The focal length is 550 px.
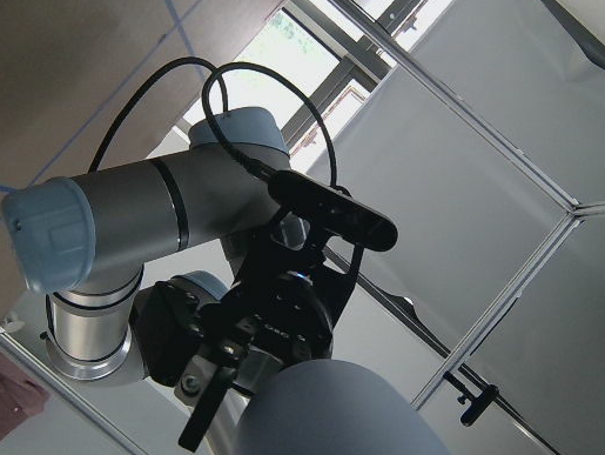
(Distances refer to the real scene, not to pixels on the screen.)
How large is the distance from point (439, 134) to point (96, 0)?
7.198 ft

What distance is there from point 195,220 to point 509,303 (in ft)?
3.667

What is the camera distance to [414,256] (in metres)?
2.698

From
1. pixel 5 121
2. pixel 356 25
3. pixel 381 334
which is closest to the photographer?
pixel 5 121

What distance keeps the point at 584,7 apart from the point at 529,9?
0.258 m

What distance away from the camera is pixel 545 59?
9.160 ft

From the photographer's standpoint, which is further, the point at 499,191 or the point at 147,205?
the point at 499,191

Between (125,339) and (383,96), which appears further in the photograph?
(383,96)

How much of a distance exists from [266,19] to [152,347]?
1192 mm

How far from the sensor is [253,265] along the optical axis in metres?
0.350

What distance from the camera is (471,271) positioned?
2701 millimetres

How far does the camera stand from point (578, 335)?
9.041 feet

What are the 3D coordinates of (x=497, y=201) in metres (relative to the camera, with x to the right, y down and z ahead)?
(0.971, -0.129, 2.694)

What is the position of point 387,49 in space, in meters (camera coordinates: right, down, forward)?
(0.211, -0.442, 1.358)

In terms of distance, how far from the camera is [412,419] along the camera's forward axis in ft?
0.574

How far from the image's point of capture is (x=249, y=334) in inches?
10.95

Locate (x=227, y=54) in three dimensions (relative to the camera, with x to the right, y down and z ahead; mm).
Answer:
(-175, -404, 1284)

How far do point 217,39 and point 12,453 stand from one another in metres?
2.423

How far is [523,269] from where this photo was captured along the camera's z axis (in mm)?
1366

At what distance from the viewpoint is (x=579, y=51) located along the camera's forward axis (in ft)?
9.172

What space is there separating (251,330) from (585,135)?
298.1 cm

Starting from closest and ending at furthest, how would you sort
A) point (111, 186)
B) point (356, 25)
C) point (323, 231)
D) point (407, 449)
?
point (407, 449), point (323, 231), point (111, 186), point (356, 25)

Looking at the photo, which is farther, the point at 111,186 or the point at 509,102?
the point at 509,102
